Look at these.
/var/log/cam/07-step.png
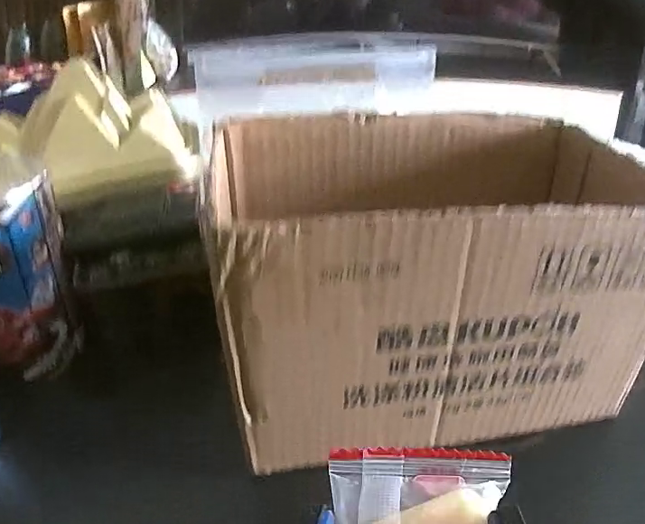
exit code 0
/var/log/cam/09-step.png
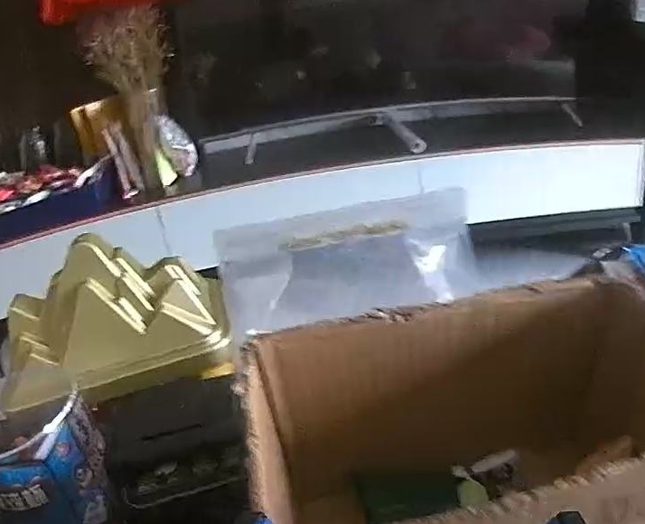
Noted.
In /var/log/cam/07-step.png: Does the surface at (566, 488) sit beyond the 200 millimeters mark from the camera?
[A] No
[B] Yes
[B]
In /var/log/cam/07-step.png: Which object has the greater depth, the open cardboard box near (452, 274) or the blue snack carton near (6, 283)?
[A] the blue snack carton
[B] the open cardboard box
[A]
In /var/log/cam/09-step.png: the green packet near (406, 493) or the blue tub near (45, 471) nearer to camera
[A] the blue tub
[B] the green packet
[A]
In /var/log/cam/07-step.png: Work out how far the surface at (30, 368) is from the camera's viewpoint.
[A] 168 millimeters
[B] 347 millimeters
[B]
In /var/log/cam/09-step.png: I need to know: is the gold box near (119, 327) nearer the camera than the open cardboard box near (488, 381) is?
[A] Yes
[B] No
[B]
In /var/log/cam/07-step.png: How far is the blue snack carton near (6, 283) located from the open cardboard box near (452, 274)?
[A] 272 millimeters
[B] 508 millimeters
[A]
